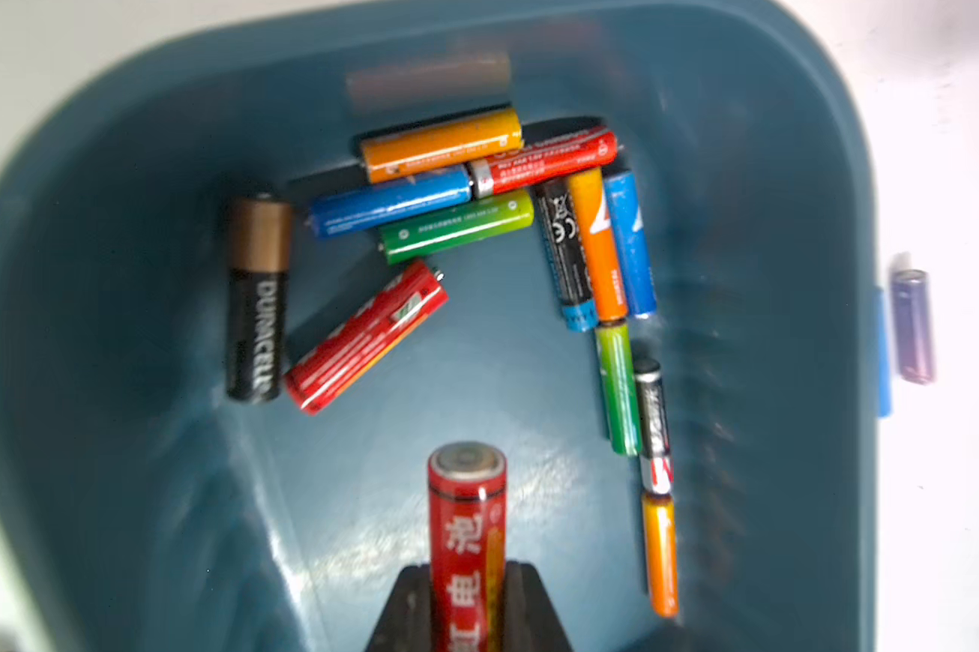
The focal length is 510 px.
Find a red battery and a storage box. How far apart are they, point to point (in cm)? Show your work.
Red battery: pixel (465, 521), depth ≈ 8.0 cm
Storage box: pixel (74, 341), depth ≈ 8.7 cm
Offset in the image plane ≈ 7.3 cm
Depth offset = 8.7 − 8.0 = 0.7 cm
Distance = √(offset in the image plane² + depth offset²) = √(7.3² + 0.7²) = 7.3 cm
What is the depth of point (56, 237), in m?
0.08
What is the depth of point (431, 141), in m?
0.13
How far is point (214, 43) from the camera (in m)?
0.07
